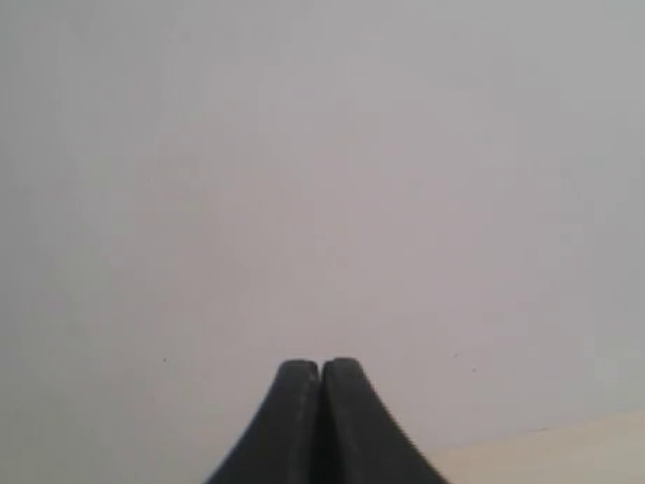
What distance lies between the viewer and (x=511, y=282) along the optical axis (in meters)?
0.674

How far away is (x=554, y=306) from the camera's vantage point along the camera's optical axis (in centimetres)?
68.1

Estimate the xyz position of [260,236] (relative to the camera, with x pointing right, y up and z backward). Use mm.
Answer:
(-60, 5, -659)

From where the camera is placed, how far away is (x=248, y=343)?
69.0 centimetres

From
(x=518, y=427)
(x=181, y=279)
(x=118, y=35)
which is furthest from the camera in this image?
(x=518, y=427)

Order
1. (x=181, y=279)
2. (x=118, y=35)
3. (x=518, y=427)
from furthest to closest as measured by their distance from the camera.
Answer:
(x=518, y=427), (x=181, y=279), (x=118, y=35)

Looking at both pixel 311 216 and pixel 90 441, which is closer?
pixel 311 216

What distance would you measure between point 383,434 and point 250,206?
568mm

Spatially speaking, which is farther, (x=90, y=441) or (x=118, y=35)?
(x=90, y=441)

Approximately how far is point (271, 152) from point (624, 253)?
1.141ft

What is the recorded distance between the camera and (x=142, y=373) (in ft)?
2.294

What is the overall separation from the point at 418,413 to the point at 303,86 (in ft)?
1.141

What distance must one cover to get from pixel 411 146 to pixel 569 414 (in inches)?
12.63

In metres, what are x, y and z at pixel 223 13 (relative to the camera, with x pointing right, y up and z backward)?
(-0.087, 0.201, -0.600)

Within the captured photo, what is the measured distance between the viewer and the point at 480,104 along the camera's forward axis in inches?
24.59

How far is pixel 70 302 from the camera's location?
67.7cm

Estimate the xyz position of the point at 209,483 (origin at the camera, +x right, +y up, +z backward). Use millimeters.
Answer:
(-13, -28, -81)

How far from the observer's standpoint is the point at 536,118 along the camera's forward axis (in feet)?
2.062

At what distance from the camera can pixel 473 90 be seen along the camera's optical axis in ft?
2.037

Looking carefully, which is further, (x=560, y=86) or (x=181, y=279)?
(x=181, y=279)

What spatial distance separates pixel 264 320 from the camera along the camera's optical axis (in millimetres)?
684

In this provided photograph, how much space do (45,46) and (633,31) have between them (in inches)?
20.34

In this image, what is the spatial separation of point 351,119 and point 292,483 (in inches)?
22.28
